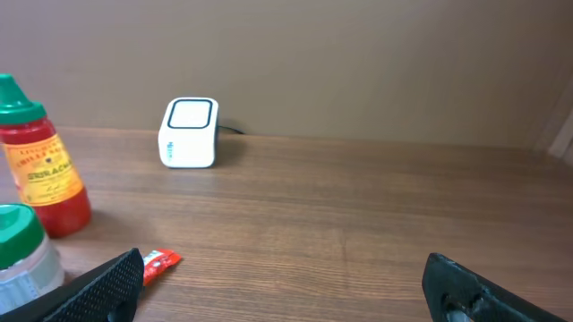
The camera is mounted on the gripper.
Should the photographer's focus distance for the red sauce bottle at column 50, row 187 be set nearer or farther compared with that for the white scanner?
Nearer
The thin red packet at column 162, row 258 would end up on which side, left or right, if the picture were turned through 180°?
Right
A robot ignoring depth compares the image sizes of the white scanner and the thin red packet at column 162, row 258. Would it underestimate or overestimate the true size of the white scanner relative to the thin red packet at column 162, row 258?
Underestimate
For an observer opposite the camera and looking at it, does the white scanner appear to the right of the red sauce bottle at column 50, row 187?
No
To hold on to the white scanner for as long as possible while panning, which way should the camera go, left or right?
Left
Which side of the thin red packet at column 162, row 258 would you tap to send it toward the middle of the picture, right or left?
Left
